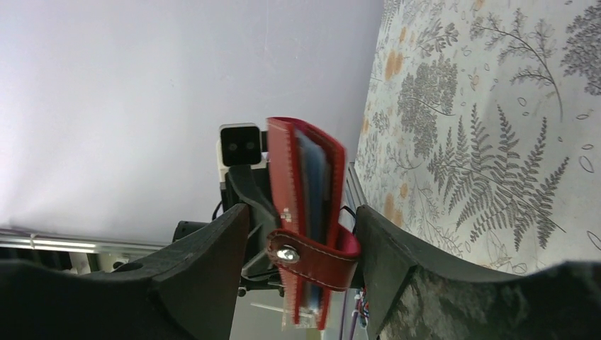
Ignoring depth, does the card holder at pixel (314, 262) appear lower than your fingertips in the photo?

Yes.

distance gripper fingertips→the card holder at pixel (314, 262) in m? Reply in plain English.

Something like 0.025m.

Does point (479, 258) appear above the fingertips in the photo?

No.

